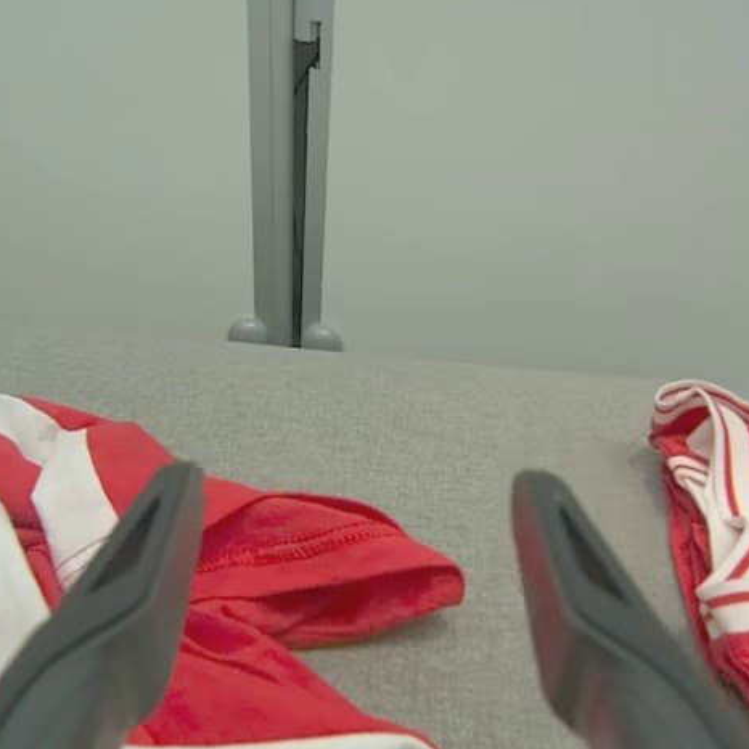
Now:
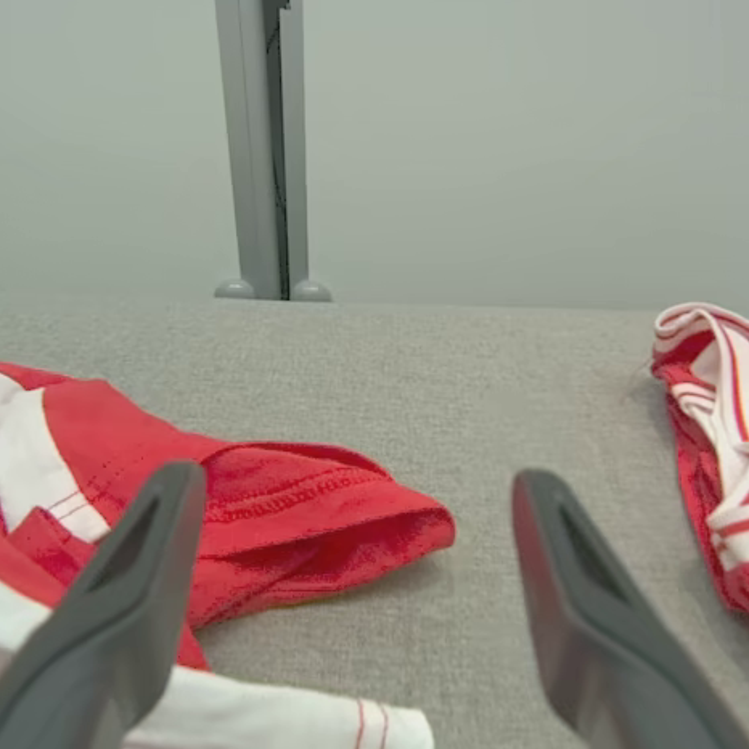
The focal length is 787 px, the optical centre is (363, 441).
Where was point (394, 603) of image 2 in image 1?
[402, 652]
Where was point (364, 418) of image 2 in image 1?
[376, 471]
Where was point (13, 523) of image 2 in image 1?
[60, 556]
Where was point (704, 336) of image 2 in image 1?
[700, 412]
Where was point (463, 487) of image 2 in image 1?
[468, 544]
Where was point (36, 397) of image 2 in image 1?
[80, 438]
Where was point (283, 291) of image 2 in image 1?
[295, 335]
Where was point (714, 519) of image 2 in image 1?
[702, 590]
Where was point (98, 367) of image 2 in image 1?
[125, 406]
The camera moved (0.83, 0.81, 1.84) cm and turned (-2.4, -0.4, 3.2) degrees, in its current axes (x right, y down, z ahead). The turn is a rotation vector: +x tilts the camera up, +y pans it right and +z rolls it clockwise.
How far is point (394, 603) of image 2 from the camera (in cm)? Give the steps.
In image 1: (402, 652)
Lens distortion: small
Without the rotation = (402, 652) rotated by (2.4, 0.4, -3.2) degrees = (418, 615)
Shift in x = 418 - 394 = 24 px
Pixels from centre = 418 - 363 = 55 px
Depth = (focal length * move right - pixels from centre * move ahead) / shift = (787 * 0.83 - 55 * 1.84) / 24 = (653.21 - 101.2) / 24 = 552.01 / 24 = 23.0 cm
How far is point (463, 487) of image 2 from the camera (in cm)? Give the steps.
In image 1: (468, 544)
Lens distortion: small
Without the rotation = (468, 544) rotated by (2.4, 0.4, -3.2) degrees = (478, 505)
Shift in y = 505 - 487 = 18 px
Pixels from centre = 505 - 441 = 64 px
Depth = (focal length * move down - pixels from centre * move ahead) / shift = (787 * 0.81 - 64 * 1.84) / 18 = (637.47 - 117.76) / 18 = 519.71 / 18 = 28.9 cm
